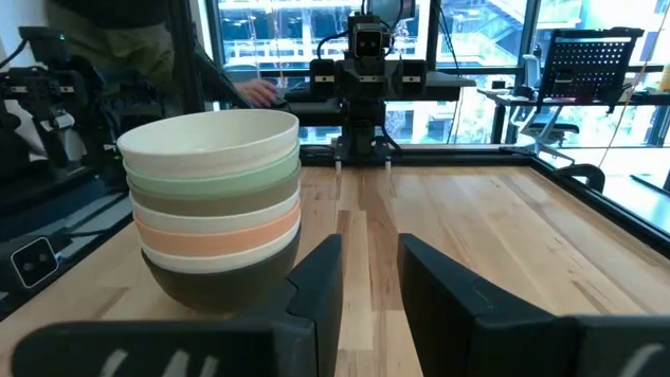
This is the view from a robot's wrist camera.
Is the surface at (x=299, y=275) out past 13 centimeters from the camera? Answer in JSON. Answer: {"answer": false}
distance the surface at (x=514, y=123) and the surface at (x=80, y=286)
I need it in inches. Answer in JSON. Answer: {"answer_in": 148.0}
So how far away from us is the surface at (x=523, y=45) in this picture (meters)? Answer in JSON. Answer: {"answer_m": 3.579}
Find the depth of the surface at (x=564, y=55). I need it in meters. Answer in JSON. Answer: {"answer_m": 2.022}
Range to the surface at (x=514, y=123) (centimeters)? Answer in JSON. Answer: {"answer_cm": 341.2}
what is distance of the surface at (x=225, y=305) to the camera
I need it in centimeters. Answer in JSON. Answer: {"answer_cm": 29.5}
